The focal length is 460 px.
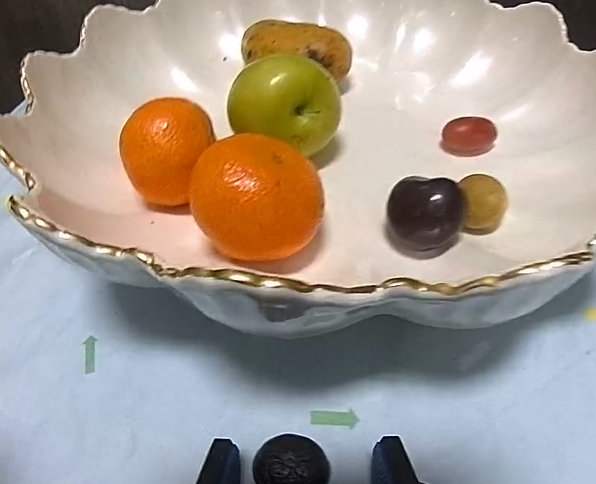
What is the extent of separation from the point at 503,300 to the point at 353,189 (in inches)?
4.28

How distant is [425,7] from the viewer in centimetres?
25.8

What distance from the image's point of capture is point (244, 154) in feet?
0.474

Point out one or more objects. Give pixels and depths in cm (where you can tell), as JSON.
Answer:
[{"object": "green apple", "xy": [285, 103], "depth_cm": 17.4}, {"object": "white scalloped bowl", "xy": [373, 310]}, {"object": "small dark round fruit", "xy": [291, 473], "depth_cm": 11.0}]

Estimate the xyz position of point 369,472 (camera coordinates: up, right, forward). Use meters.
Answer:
(-0.065, 0.021, 0.117)

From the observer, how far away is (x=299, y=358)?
0.476ft

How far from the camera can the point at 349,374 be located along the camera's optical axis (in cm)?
14.0

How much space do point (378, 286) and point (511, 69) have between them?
0.676ft

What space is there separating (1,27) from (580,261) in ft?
1.656

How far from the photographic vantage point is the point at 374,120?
231 mm

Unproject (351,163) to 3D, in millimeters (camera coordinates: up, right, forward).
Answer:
(36, 24, 205)

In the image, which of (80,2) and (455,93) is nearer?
(455,93)

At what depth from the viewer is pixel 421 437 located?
0.406 ft

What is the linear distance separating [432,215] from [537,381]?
6.7 cm

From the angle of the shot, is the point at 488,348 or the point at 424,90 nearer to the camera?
the point at 488,348

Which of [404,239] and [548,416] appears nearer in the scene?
[548,416]

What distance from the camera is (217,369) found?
14.3cm

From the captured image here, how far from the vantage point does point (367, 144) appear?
0.216m
